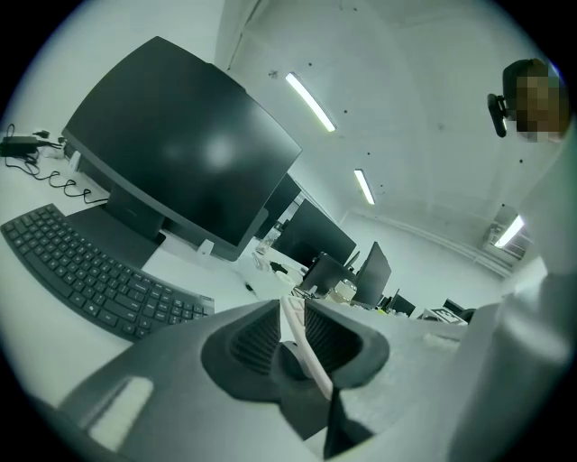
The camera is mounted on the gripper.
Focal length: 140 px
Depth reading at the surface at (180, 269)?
approx. 0.28m
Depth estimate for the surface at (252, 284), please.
approx. 0.41m
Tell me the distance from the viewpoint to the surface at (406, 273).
approx. 2.38m
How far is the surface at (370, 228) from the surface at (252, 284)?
approx. 3.72m
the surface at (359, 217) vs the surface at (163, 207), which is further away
the surface at (359, 217)
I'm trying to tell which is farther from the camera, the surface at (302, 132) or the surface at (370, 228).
the surface at (370, 228)
